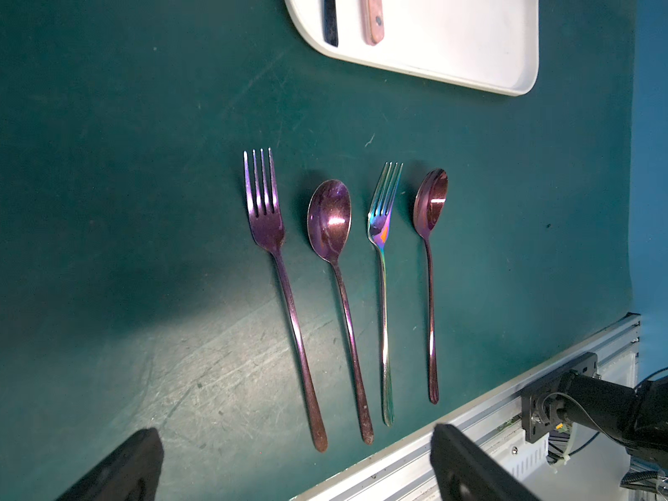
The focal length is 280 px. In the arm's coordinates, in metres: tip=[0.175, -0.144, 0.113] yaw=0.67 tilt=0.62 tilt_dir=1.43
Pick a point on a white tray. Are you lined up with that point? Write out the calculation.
White tray: pixel (461, 42)
Going straight down, the gripper lands at: (226, 334)
Offset right in the picture: about 0.222 m
Offset up in the picture: about 0.234 m
Picture right, in the arm's axes = (cos(yaw), sin(yaw)) = (cos(0.67), sin(0.67)) = (0.784, 0.621)
Picture up, in the arm's axes = (-sin(yaw), cos(yaw)) = (-0.621, 0.784)
Move = offset right * picture right + offset up * picture up = 0.222 * (0.784, 0.621) + 0.234 * (-0.621, 0.784) = (0.029, 0.321) m
Target = tip + move = (0.175, -0.144) + (0.029, 0.321) = (0.204, 0.177) m
Distance to move = sqrt(0.029^2 + 0.321^2) = 0.322 m
Lined up (within 0.02 m)? 0.322 >= 0.02, so no
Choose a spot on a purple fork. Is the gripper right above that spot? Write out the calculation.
Purple fork: pixel (266, 225)
Going straight down, the gripper lands at: (226, 334)
Offset right in the picture: about 0.027 m
Offset up in the picture: about 0.068 m
Picture right, in the arm's axes = (cos(yaw), sin(yaw)) = (cos(0.67), sin(0.67)) = (0.784, 0.621)
Picture up, in the arm's axes = (-sin(yaw), cos(yaw)) = (-0.621, 0.784)
Move = offset right * picture right + offset up * picture up = 0.027 * (0.784, 0.621) + 0.068 * (-0.621, 0.784) = (-0.021, 0.070) m
Target = tip + move = (0.175, -0.144) + (-0.021, 0.070) = (0.154, -0.074) m
Distance to move = sqrt((-0.021)^2 + 0.070^2) = 0.073 m
Lined up (within 0.02 m)? 0.073 >= 0.02, so no
